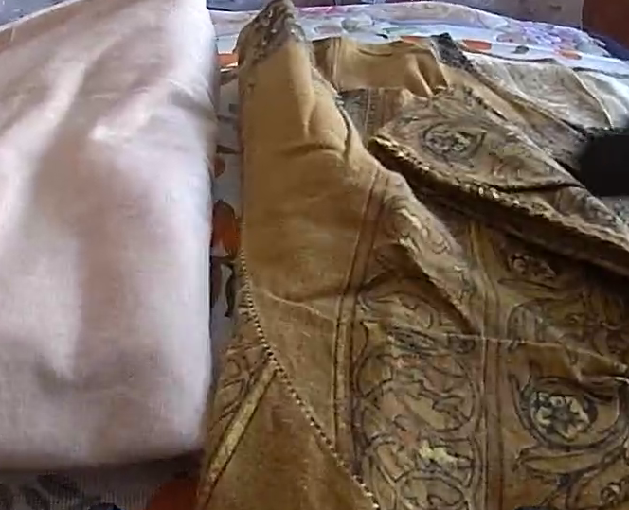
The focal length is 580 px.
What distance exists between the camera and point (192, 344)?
0.12 m

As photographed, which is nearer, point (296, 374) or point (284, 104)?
point (296, 374)

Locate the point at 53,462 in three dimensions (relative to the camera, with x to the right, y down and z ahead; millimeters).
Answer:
(-51, 39, 101)

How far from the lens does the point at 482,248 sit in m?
0.17

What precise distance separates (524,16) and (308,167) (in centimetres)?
214.6

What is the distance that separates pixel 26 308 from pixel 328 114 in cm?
12.3

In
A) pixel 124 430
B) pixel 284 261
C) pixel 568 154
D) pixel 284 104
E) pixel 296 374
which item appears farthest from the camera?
pixel 568 154

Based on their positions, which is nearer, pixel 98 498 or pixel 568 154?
pixel 98 498

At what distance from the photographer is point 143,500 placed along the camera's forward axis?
0.355 ft

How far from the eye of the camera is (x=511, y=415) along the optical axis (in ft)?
0.42

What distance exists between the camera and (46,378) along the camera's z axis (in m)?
0.10

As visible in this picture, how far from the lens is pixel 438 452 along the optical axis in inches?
4.56

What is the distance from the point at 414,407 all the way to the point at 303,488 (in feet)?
0.11

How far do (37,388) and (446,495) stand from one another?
0.276 feet

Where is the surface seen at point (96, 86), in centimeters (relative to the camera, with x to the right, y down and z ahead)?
(-6.9, -5.6, 17.4)

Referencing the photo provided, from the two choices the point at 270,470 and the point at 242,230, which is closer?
the point at 270,470

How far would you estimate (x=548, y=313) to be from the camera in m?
0.15

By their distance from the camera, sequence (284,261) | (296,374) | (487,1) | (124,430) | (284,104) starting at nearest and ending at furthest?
(124,430), (296,374), (284,261), (284,104), (487,1)

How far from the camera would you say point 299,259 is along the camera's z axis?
15.6 centimetres

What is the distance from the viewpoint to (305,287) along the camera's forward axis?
14.9 centimetres

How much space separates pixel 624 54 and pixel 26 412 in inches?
59.57

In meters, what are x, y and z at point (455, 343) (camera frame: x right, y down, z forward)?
(0.035, 0.021, 0.140)

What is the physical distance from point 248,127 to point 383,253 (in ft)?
0.25
